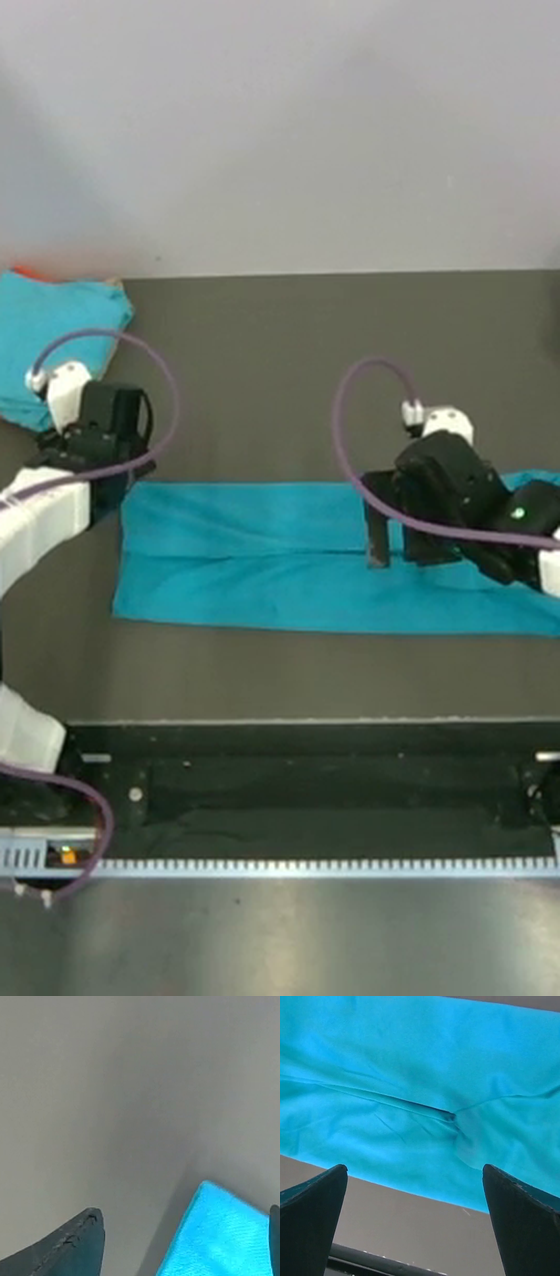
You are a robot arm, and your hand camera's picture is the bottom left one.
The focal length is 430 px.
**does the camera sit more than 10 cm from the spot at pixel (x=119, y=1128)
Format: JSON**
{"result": true}

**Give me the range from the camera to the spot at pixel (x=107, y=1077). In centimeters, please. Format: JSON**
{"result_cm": 21.7}

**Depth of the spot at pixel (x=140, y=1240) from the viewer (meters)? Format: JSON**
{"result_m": 0.214}

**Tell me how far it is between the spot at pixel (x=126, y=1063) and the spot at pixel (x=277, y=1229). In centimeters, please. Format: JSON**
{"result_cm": 11.9}

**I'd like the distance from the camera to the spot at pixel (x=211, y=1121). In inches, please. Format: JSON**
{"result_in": 8.5}

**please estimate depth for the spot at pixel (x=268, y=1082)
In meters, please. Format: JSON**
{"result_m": 0.214}

